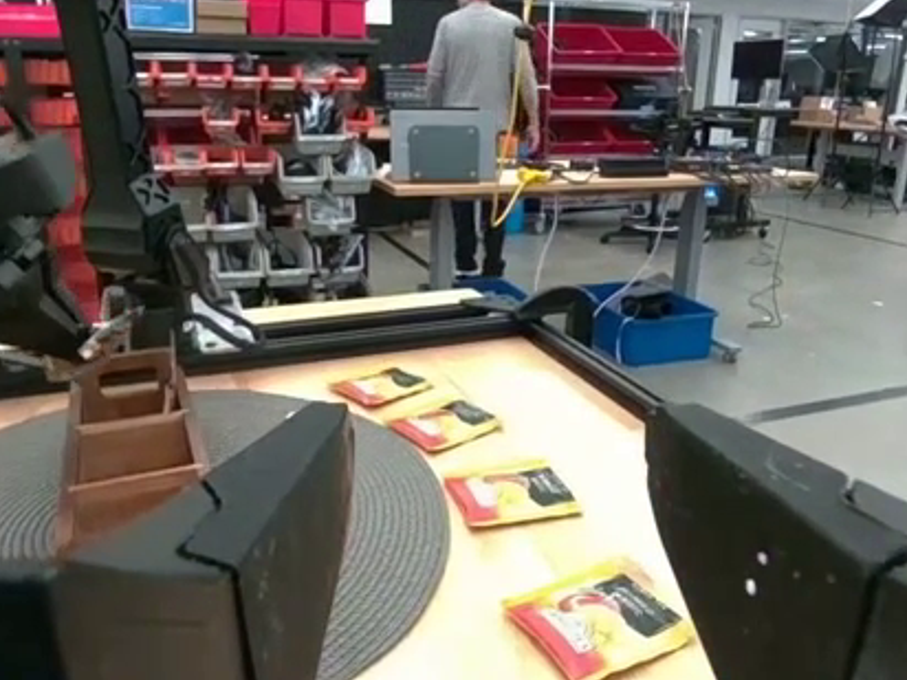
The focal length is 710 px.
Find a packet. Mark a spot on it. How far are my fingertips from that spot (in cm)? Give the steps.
Where the fingertips would meet: at (499, 415), depth ≈ 10.9 cm
Packet: at (518, 491), depth ≈ 46.7 cm
Ahead = object depth - fingertip depth = 46.7 - 10.9 = 35.8 cm
Right of the fingertips ≈ 4.7 cm
Down from the fingertips ≈ 11.1 cm
Total distance = √(ahead² + right² + down²) = √(35.8² + 4.7² + 11.1²) = 37.8 cm
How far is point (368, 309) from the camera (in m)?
0.819
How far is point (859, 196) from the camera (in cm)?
528.4
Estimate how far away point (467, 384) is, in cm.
63.9
